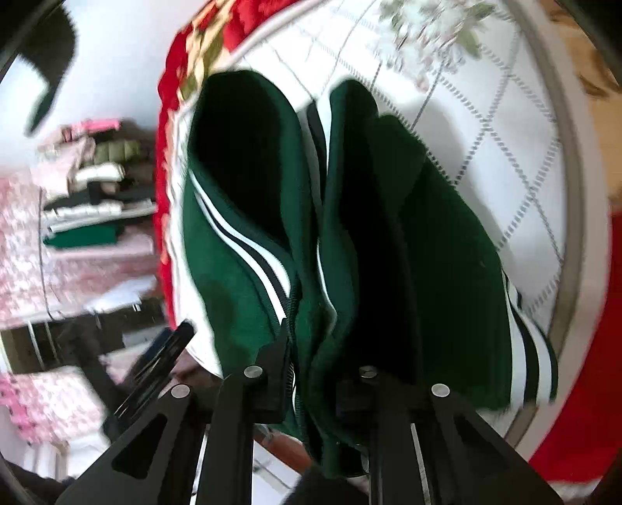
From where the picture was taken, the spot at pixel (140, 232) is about 62 inches away.
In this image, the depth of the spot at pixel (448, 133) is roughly 6 inches.
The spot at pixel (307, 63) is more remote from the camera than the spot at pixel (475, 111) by 5 inches.
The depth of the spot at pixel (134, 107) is 44 inches.
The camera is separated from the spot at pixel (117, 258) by 56 inches.
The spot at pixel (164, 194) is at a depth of 31 inches.
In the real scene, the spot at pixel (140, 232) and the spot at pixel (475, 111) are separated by 82 inches, point to point.
